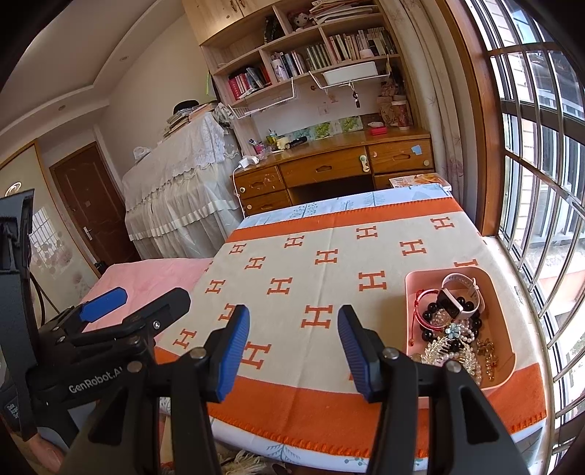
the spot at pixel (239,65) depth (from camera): 111 cm
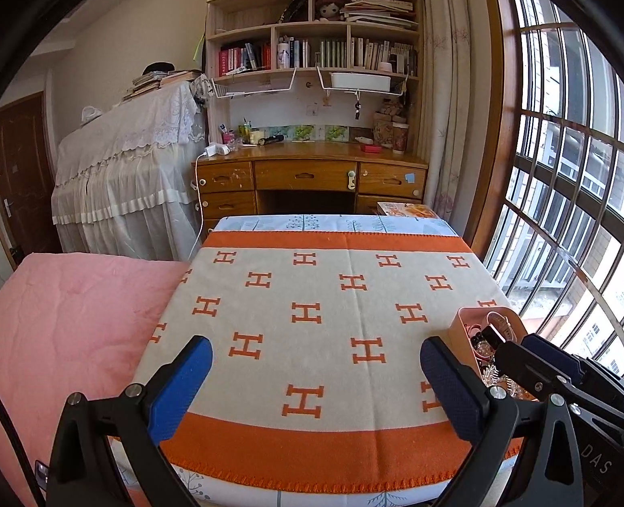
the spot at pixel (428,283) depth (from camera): 44 cm
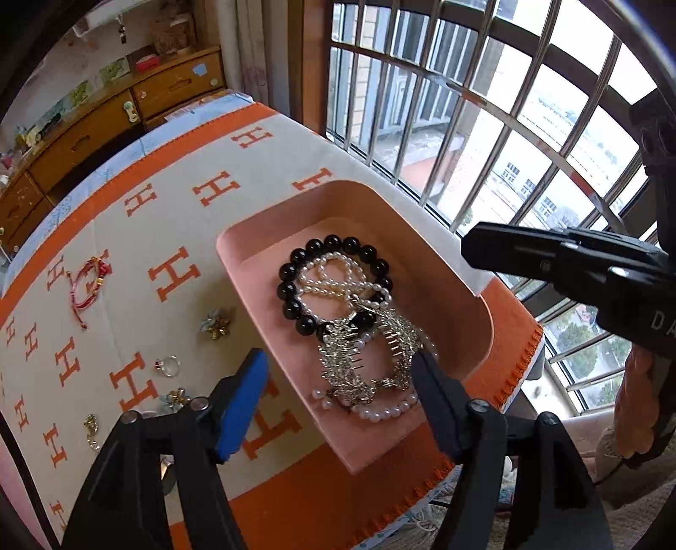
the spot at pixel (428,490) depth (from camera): 13 cm
